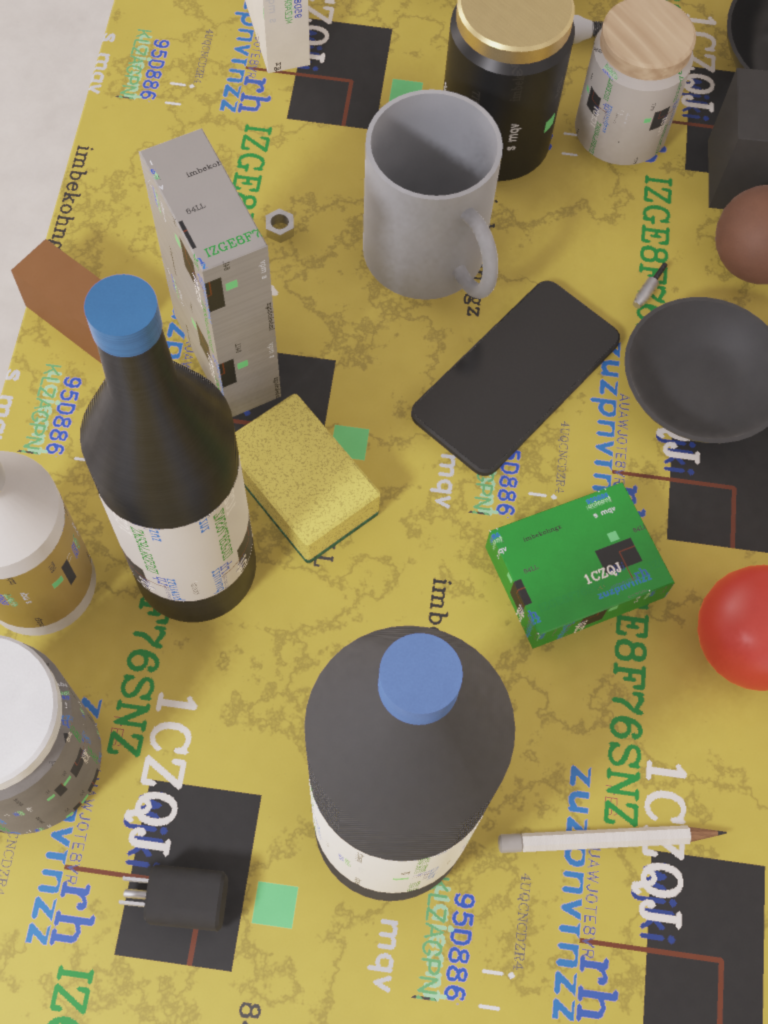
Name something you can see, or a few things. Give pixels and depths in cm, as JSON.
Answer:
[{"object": "phone", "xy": [515, 377], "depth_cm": 85.9}, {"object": "bottle", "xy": [165, 461], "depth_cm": 60.6}]

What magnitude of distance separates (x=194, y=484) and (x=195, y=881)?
230 millimetres

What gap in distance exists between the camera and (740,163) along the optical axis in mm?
881

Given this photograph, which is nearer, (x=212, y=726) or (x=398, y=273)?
(x=212, y=726)

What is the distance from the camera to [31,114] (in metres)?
2.114

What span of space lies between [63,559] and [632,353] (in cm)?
39.1

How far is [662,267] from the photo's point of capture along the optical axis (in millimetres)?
899

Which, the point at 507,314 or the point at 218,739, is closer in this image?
the point at 218,739

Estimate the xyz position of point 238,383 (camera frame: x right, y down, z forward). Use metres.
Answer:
(-0.092, -0.081, 0.814)

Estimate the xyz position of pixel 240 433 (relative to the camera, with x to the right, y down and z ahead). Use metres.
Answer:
(-0.090, -0.049, 0.807)

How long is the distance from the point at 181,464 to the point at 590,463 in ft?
1.080

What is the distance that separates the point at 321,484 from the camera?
0.795 meters

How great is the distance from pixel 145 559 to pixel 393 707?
0.913 feet

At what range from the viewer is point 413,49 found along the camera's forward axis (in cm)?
97.9

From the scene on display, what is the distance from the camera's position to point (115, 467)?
61.2cm

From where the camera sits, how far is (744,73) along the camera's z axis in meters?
0.880

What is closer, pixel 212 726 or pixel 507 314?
pixel 212 726

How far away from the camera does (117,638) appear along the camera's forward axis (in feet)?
2.583
